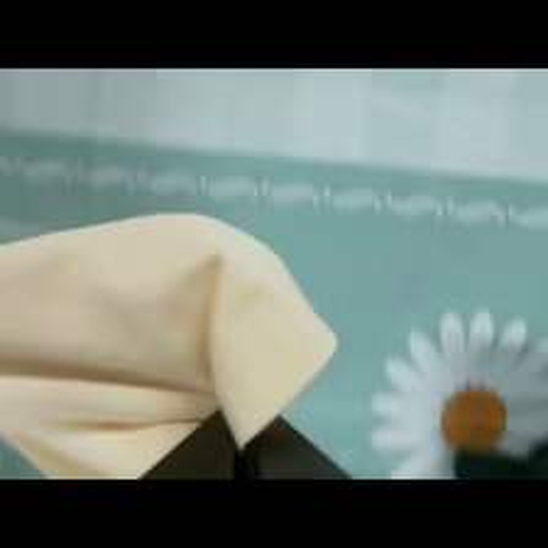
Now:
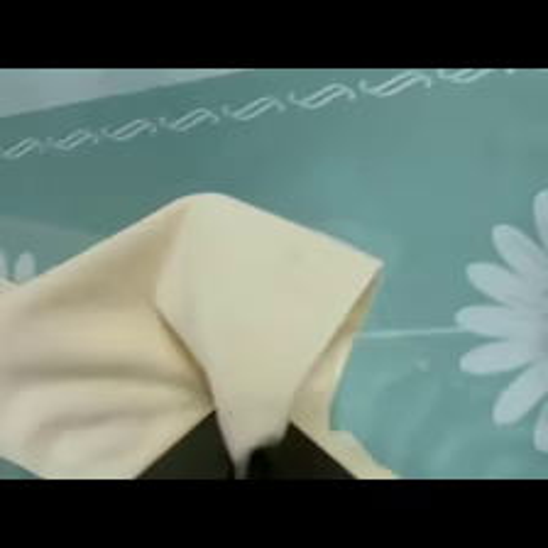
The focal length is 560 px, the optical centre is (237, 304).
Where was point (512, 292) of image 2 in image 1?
[418, 387]
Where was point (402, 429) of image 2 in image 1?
hidden
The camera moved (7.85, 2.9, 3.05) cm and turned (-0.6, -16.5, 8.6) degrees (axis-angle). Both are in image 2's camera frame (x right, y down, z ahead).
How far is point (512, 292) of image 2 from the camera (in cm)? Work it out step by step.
Match in image 1: (418, 387)
Lens distortion: small
Corrected for the turn = (418, 387) rotated by (0.6, 16.5, -8.6) degrees = (632, 348)
Parallax in x = 632 - 512 = 120 px
Pixels from centre = 632 - 237 = 395 px
Depth = (focal length × move right - pixels from centre × move ahead) / parallax = (560 × 7.85 - 395 × 3.05) / 120 = (4396 - 1204.75) / 120 = 3191.25 / 120 = 26.6 cm
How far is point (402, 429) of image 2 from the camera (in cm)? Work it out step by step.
Match in image 1: hidden, so can't triangulate
Depth ≈ 29.1 cm
